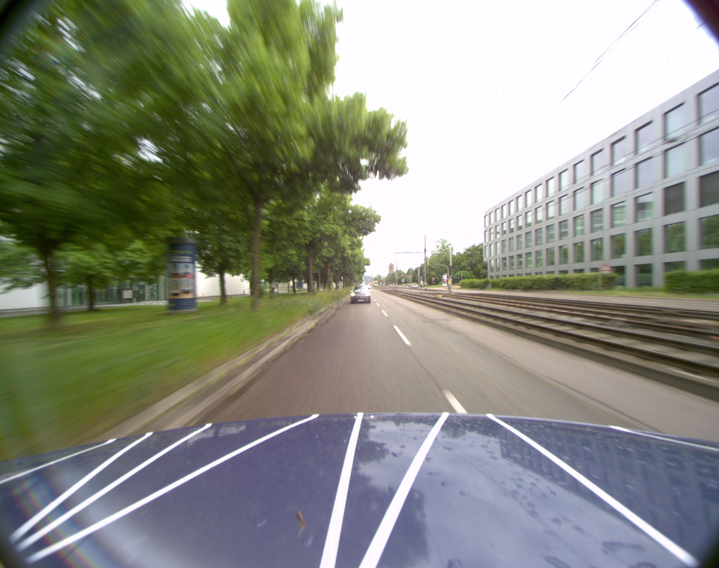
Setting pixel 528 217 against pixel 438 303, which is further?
pixel 528 217

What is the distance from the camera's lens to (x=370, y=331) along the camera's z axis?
9.10 m

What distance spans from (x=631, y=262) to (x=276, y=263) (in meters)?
37.4

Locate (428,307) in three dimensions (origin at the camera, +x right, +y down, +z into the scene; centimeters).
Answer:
(442, 136, 1647)

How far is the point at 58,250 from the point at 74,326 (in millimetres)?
3890

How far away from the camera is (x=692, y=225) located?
2180 centimetres

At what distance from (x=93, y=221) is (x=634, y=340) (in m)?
14.9

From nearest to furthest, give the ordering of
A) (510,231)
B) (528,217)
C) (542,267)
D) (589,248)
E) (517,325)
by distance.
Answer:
(517,325) < (589,248) < (542,267) < (528,217) < (510,231)

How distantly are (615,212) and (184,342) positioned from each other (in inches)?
1628

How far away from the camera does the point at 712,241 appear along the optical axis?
4527cm

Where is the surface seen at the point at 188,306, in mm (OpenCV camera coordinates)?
(-9202, 1056, 13459)

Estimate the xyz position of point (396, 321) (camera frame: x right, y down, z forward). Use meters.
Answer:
(1.59, 1.54, 11.31)

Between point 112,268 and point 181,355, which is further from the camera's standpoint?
point 112,268

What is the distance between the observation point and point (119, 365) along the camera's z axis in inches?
111

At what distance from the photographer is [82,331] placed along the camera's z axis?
8.88 m

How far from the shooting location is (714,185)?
810 inches

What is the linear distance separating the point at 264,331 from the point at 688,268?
3477 centimetres

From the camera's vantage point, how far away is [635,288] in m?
26.2

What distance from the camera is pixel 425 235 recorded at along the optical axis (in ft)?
158

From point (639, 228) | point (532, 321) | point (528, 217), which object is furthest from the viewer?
point (528, 217)

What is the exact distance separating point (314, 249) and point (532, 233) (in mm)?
42156

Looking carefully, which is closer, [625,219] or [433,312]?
[433,312]

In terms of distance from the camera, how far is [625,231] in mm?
27369
